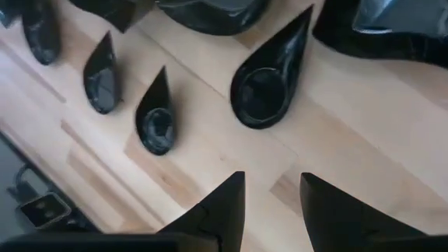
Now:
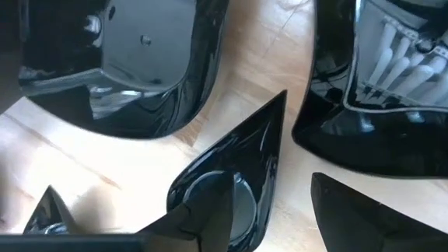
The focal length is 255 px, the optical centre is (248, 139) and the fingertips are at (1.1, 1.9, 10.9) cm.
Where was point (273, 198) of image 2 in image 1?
[297, 87]
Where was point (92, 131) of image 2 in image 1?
[192, 30]
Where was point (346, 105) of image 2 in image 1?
[353, 29]
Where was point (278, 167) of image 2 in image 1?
[303, 66]
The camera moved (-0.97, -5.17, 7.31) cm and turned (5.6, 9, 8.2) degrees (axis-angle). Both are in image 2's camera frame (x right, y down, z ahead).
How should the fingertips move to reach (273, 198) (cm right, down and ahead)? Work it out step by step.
In image 1: (297, 87)
Lens distortion: small
Without the rotation = (297, 87) rotated by (-5.6, -9, -8.2) degrees = (250, 110)
Disparity in y = 110 - 198 = -88 px
Pixels from centre = 110 - 139 = -29 px
Depth = (focal length · move down - pixels from centre · move ahead) / disparity = (255 · (-5.17) - (-29) · 7.31) / (-88) = (-1318.35 - (-211.99)) / (-88) = -1106.36 / (-88) = 12.6 cm
Right of the camera = (x - centre x) · depth / focal length = (273 - 248) · 12.6 / 255 = 1.2 cm
Down from the camera = (y - centre y) · depth / focal length = (198 - 139) · 12.6 / 255 = 2.9 cm
Offset = (right, down, depth) - fingertips = (1.2, 2.9, 12.6) - (1.1, 1.9, 10.9) = (0.1, 1.0, 1.7) cm
Would the fingertips close on that exact spot? maybe
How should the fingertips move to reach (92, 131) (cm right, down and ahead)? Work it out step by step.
In image 1: (192, 30)
Lens distortion: small
Without the rotation = (192, 30) rotated by (-5.6, -9, -8.2) degrees = (137, 66)
Disparity in y = 66 - 131 = -65 px
Pixels from centre = 66 - 139 = -73 px
Depth = (focal length · move down - pixels from centre · move ahead) / disparity = (255 · (-5.17) - (-73) · 7.31) / (-65) = (-1318.35 - (-533.63)) / (-65) = -784.72 / (-65) = 12.1 cm
Right of the camera = (x - centre x) · depth / focal length = (92 - 248) · 12.1 / 255 = -7.4 cm
Down from the camera = (y - centre y) · depth / focal length = (131 - 139) · 12.1 / 255 = -0.4 cm
Offset = (right, down, depth) - fingertips = (-7.4, -0.4, 12.1) - (1.1, 1.9, 10.9) = (-8.5, -2.3, 1.2) cm
Would the fingertips close on that exact spot? no
